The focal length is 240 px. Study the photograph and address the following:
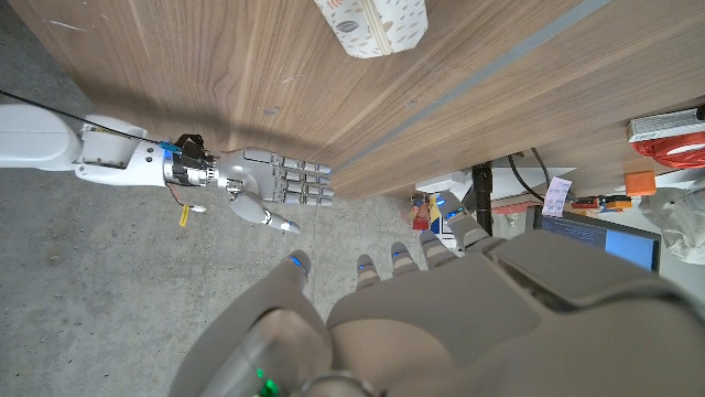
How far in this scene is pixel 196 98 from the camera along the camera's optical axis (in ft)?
1.254

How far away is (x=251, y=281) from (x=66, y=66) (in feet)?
2.064

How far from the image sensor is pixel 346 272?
3.279ft

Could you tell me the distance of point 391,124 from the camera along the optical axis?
424mm

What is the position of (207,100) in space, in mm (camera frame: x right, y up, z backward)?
(-231, 160, -386)

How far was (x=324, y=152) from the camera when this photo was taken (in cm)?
56.3

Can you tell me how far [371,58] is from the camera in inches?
11.16

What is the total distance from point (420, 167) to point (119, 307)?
863mm

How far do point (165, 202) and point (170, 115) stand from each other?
398 mm

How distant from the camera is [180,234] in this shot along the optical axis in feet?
2.420

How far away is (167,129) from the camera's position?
0.499 meters

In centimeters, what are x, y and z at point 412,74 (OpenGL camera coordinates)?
(7.4, 15.7, -30.5)

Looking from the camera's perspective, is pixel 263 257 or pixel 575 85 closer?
pixel 575 85

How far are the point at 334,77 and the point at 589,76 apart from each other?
310mm

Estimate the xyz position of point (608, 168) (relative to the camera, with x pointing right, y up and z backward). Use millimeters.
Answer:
(710, 109, -680)

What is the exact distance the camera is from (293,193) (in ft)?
1.620

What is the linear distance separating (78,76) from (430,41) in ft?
1.581

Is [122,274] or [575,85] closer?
[575,85]

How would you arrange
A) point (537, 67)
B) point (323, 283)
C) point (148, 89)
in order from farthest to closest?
1. point (323, 283)
2. point (148, 89)
3. point (537, 67)

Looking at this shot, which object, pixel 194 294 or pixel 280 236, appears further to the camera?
pixel 280 236

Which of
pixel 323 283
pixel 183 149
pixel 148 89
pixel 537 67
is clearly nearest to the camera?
pixel 537 67

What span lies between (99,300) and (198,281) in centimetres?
21.9

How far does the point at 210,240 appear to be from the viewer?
0.775m
